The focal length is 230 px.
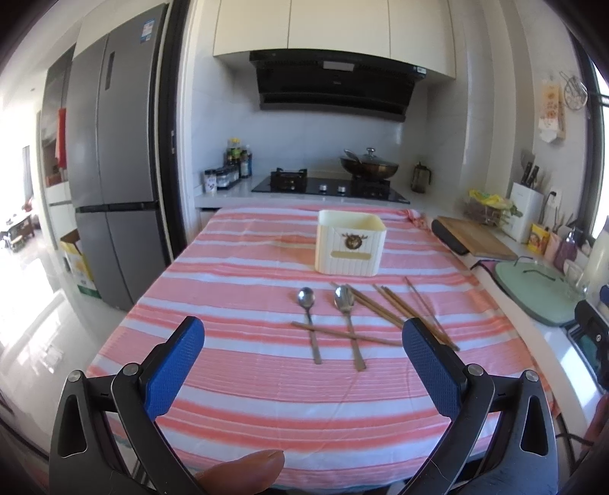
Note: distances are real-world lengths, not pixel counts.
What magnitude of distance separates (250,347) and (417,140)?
154.2cm

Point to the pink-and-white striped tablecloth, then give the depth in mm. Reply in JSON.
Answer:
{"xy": [244, 381], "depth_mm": 300}

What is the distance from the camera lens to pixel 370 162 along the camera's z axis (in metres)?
1.022

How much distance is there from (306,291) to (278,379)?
199 millimetres

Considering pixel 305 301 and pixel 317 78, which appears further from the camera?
pixel 317 78

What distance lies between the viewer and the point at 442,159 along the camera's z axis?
1092mm

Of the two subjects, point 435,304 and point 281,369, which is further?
point 435,304

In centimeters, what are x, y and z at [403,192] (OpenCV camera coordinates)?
(59.1, -34.8, 125.3)

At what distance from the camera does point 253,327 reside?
403mm

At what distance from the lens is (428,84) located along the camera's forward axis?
102.9cm

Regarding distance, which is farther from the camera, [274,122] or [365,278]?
[274,122]

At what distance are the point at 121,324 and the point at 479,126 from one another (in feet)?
5.008

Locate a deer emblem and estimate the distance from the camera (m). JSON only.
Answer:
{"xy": [350, 244], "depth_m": 0.527}

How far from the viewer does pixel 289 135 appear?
4.431 feet

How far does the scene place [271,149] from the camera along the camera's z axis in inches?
54.87

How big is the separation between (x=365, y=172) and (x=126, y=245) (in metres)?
1.326

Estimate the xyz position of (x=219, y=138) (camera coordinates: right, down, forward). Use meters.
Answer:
(-0.467, -0.637, 1.156)

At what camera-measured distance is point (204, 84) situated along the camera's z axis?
826mm

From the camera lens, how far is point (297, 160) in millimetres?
1424
